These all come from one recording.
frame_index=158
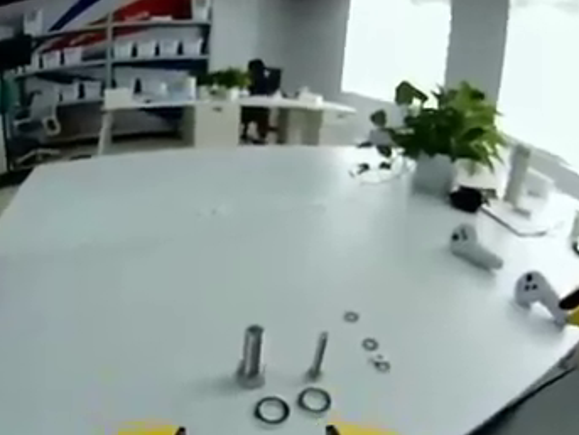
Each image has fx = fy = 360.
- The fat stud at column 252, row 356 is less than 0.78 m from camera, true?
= yes
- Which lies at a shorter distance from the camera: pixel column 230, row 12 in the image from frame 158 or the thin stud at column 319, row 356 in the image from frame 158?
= thin stud at column 319, row 356 in the image from frame 158
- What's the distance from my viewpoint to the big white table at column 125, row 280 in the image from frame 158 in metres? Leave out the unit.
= 0.47
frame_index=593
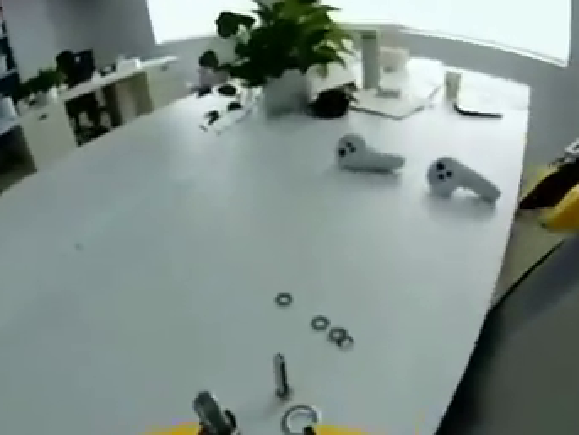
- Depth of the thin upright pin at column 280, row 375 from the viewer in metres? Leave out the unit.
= 0.28
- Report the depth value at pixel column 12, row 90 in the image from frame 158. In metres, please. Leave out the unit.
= 2.79
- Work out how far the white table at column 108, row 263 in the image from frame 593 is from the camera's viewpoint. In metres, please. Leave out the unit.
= 0.49
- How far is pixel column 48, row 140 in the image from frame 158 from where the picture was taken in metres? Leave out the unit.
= 3.87
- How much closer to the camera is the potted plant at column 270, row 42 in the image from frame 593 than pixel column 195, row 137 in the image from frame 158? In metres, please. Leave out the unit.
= 2.04
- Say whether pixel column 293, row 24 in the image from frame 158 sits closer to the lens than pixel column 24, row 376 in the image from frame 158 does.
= no
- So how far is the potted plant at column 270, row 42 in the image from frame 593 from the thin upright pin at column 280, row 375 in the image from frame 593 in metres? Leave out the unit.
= 0.85
